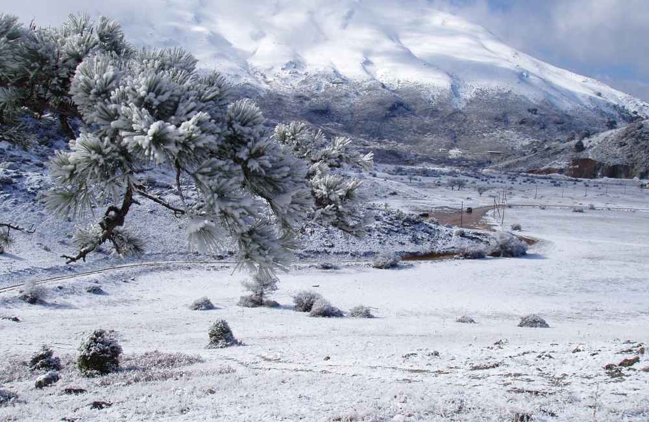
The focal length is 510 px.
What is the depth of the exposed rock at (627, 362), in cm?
657.4
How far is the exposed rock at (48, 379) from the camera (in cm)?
717.6
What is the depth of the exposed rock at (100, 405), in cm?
565.2
